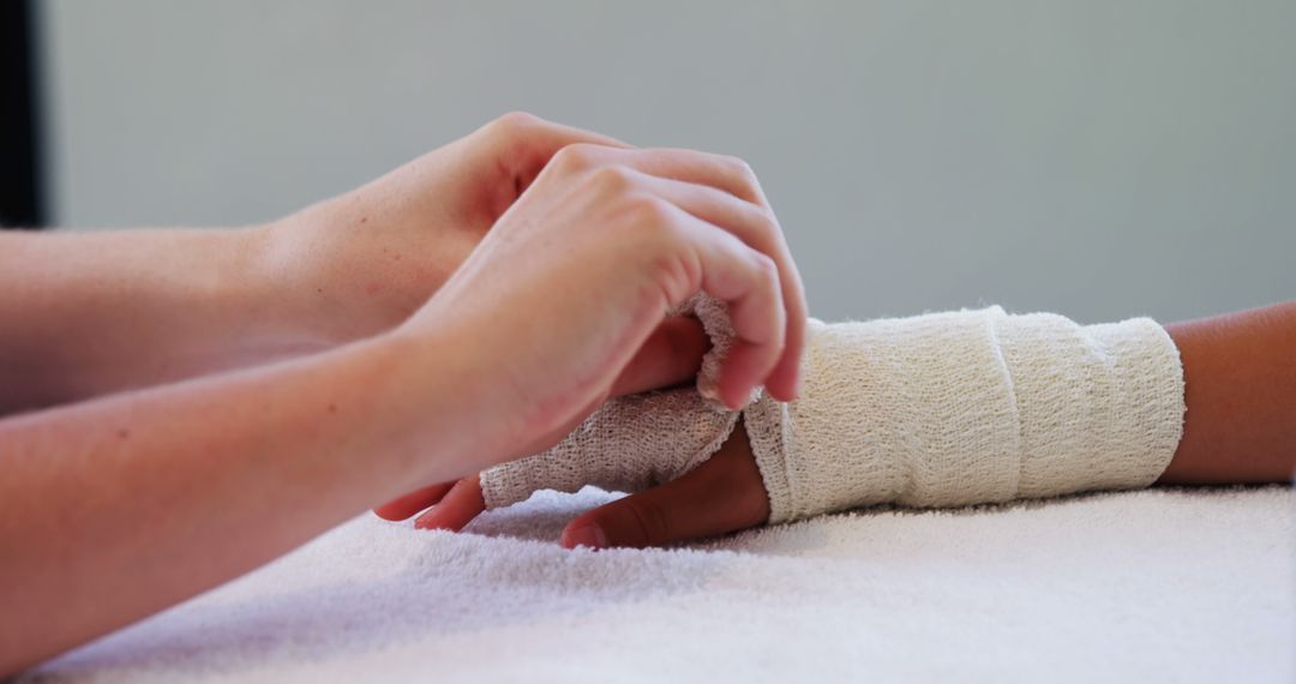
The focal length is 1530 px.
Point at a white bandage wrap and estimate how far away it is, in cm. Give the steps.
Location: (907, 417)
Endpoints: (483, 478), (1182, 390)
Span in pixels = √((1182 - 483)² + (478 - 390)²) = 705 px
Actual span ≈ 23.0 cm
Distance = focal length · actual span / span in pixels = 1530 · 23.0 / 705 = 49.9 cm
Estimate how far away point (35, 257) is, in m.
0.476
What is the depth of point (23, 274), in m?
0.467
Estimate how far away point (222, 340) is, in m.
0.491
